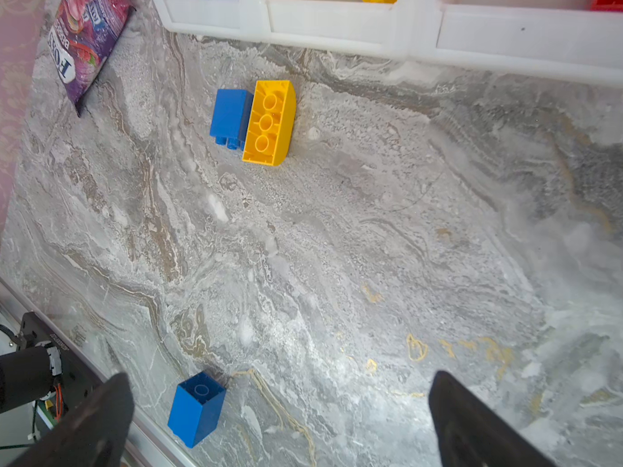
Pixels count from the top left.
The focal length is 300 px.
Would the blue brick located at (x=199, y=396) survive a crop that discards the right half of the image?
Answer: Yes
If the gripper must move toward the blue brick located at (x=199, y=396), should it shift right or left in this view?
Answer: Left
